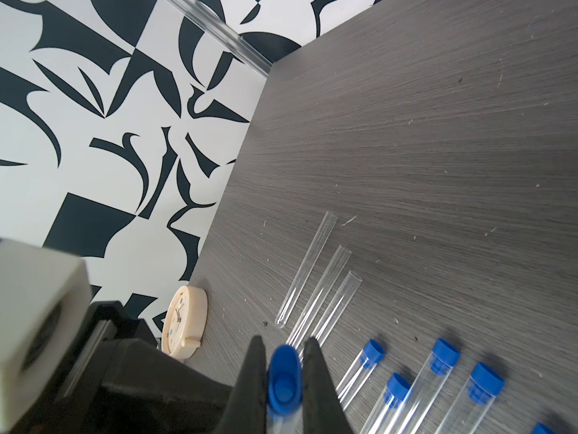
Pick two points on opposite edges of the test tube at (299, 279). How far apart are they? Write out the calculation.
Physical size ≈ 15.7 cm
Endpoints: (277, 326), (332, 213)
Size in pixels = √((332 − 277)² + (326 − 213)²) = 126 px
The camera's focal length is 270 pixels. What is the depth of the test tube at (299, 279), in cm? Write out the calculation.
Depth = focal length × physical size ÷ size in pixels = 270 × 15.7 ÷ 126 = 33.6 cm
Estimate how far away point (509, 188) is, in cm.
20.7
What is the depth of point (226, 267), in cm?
54.1
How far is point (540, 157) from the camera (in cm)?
19.8
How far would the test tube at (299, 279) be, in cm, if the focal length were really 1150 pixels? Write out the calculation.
Depth = focal length × physical size ÷ size in pixels = 1150 × 15.7 ÷ 126 = 143.3 cm
